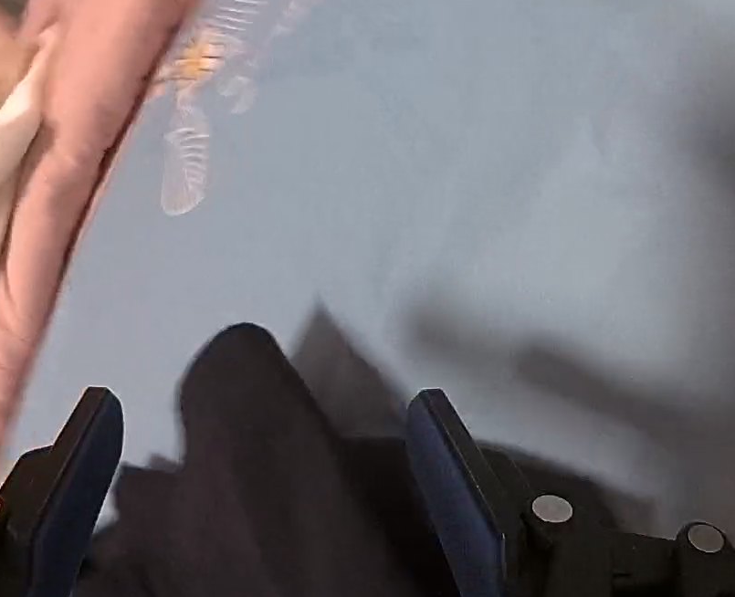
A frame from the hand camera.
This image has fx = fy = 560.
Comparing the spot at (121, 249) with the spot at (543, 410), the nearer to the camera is the spot at (543, 410).
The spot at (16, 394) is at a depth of 54.4 centimetres.
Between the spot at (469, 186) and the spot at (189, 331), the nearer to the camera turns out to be the spot at (469, 186).
